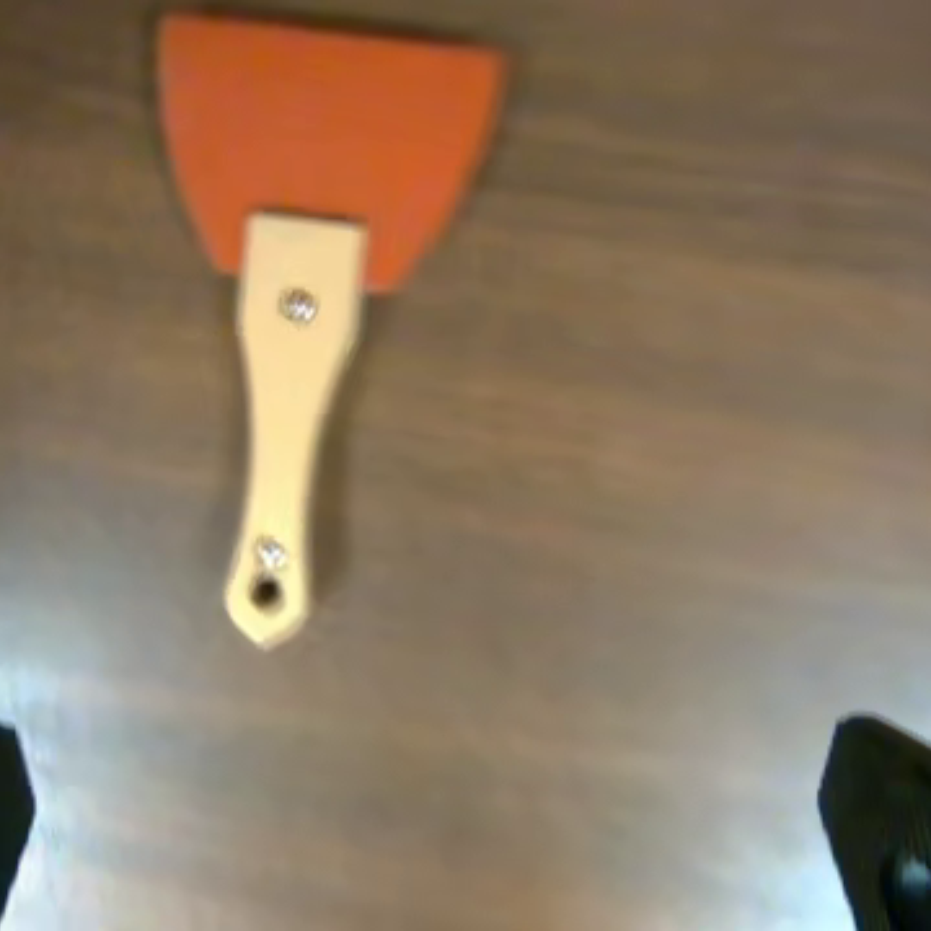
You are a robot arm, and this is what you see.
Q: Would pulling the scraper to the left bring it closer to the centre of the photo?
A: no
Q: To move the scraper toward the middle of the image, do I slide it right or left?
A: right
